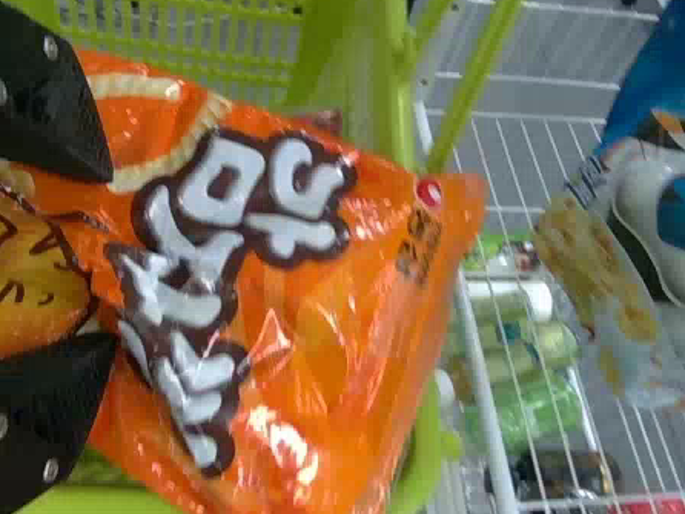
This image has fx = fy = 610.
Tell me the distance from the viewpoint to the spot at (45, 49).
It's 0.139m away.
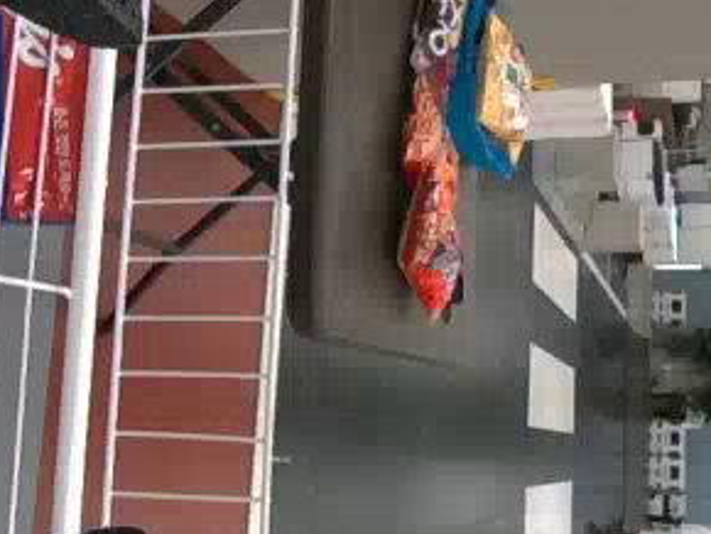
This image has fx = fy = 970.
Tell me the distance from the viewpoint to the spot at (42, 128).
It's 0.476m away.
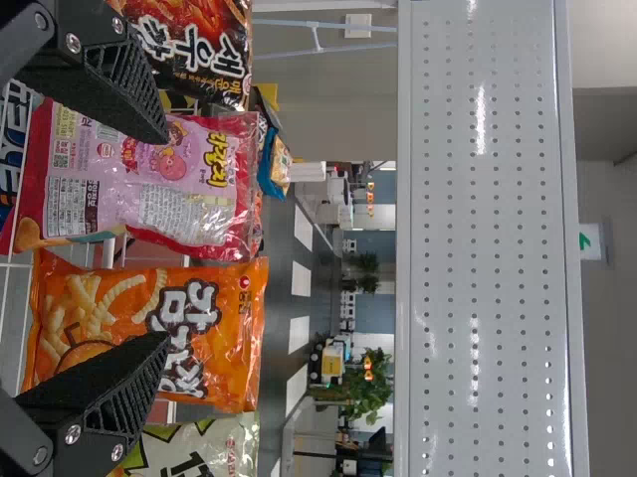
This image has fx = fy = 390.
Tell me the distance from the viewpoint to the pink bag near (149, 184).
It's 0.379m away.
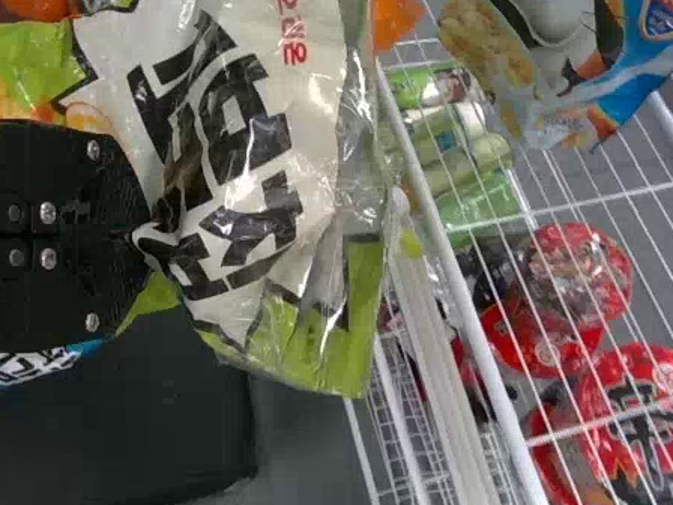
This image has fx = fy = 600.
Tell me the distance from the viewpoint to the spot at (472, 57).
It's 0.506m away.
